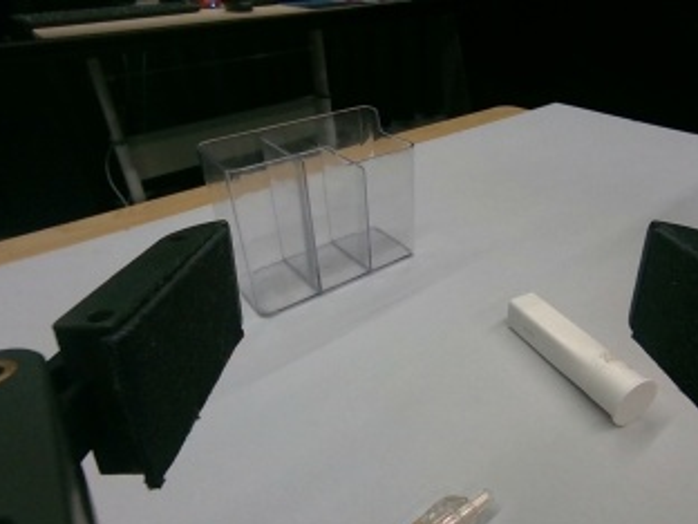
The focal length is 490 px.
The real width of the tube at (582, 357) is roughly 2.5 cm.
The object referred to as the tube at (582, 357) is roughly 9.1 cm long.
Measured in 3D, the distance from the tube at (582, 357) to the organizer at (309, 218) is 17.7 cm.
